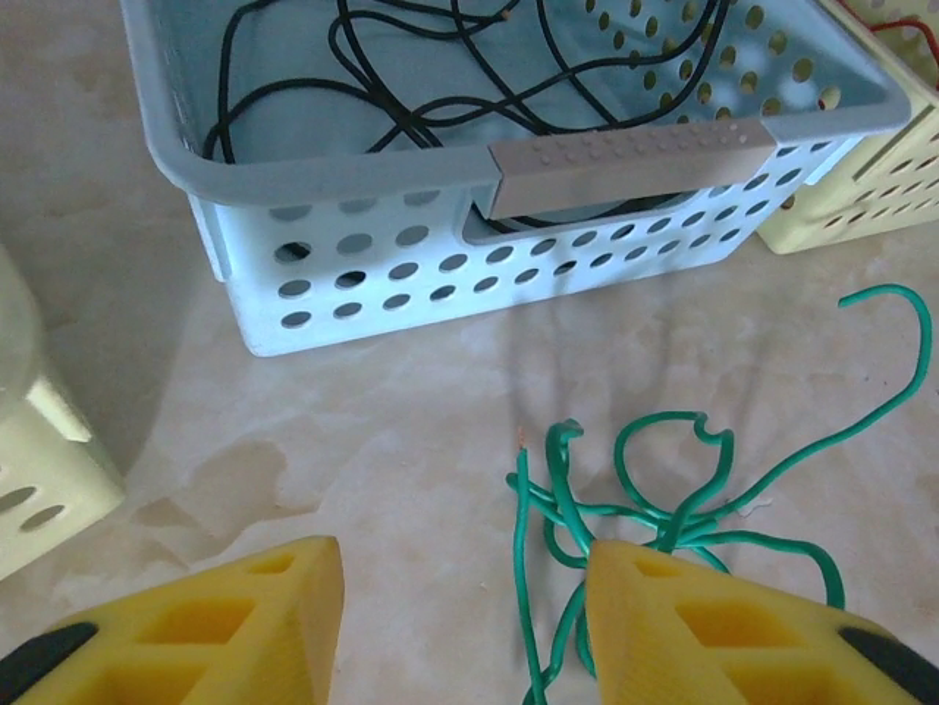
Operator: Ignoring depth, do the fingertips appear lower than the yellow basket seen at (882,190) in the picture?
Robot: Yes.
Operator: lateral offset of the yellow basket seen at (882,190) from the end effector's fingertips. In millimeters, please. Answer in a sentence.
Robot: Lining my fingers up with the yellow basket seen at (882,190) takes a sideways move of 162 millimeters to the right.
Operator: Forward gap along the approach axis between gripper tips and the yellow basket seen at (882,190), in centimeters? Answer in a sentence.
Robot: The forward offset of the yellow basket seen at (882,190) from the gripper's fingertips along the approach axis is 15.9 centimeters.
